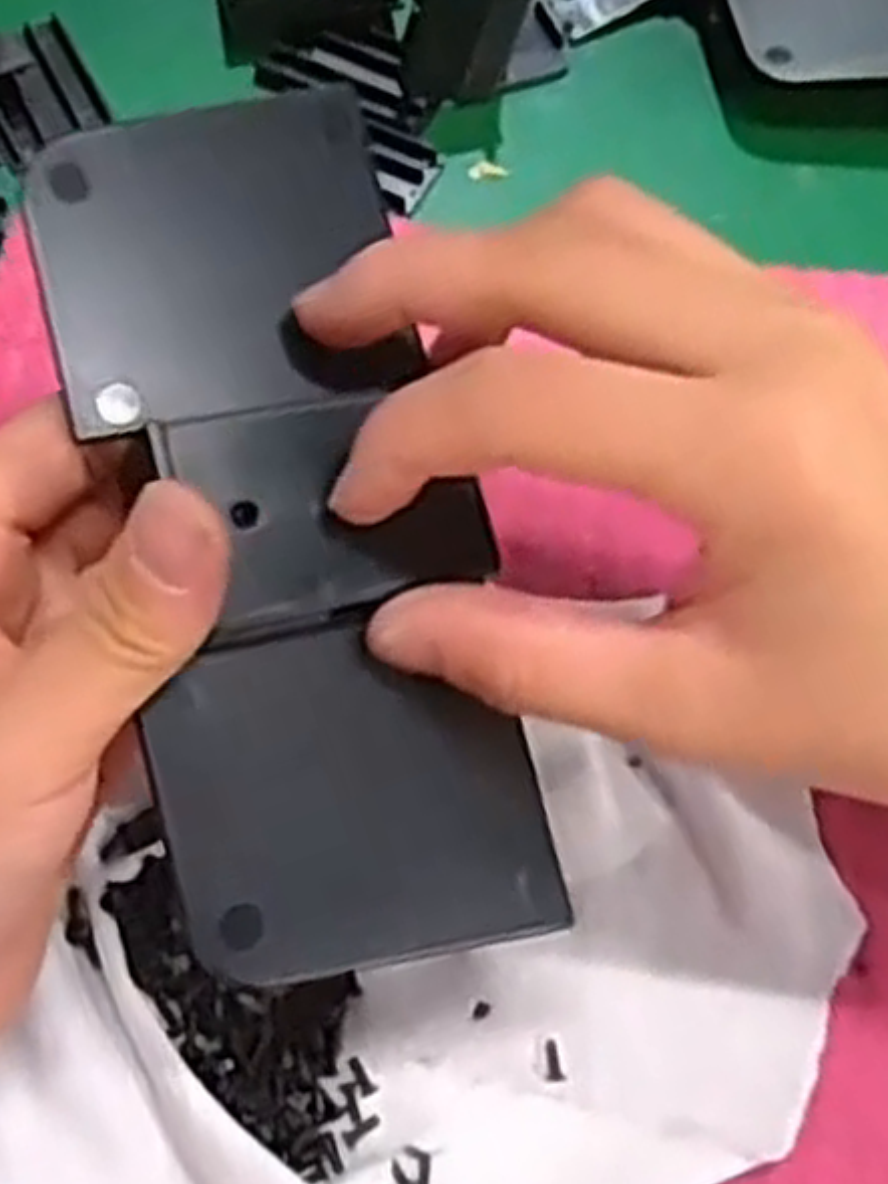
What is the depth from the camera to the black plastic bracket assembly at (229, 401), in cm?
26.5
